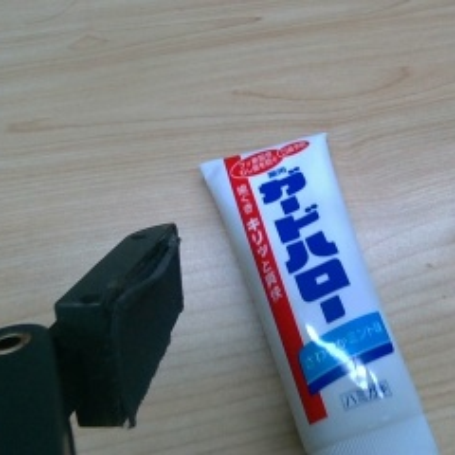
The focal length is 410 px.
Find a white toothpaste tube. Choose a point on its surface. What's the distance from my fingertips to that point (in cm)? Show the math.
Where the fingertips would meet: pixel (319, 255), depth ~ 11.4 cm
White toothpaste tube: pixel (311, 304), depth ~ 13.7 cm
Ahead = object depth - fingertip depth = 13.7 - 11.4 = 2.3 cm
Right of the fingertips ~ -0.1 cm
Down from the fingertips ~ 1.8 cm
Straight-line distance = sqrt(ahead**2 + right**2 + down**2) = sqrt(2.3**2 + (-0.1)**2 + 1.8**2) = 2.9 cm
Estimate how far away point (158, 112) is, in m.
0.217
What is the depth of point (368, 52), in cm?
23.7
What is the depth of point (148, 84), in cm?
22.5
